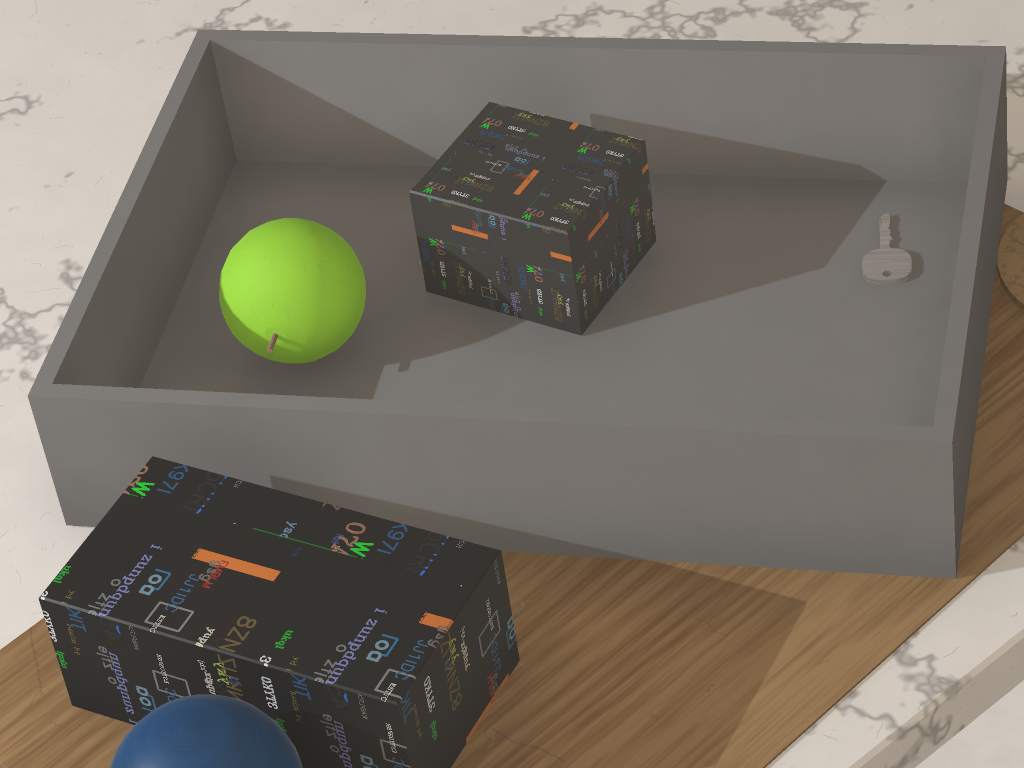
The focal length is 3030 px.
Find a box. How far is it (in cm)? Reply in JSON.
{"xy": [534, 217], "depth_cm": 132.3}
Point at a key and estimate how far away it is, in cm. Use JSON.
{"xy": [886, 260], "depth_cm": 136.1}
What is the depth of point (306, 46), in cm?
142.4
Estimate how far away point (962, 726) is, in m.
1.19
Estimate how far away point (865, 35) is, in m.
1.50
